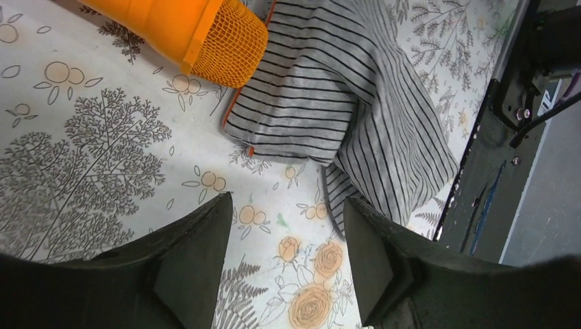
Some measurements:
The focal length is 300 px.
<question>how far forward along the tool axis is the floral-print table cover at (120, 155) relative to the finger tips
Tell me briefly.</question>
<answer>Still 3.0 cm.</answer>
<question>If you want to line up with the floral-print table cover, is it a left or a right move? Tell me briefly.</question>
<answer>From what I can see, left.</answer>
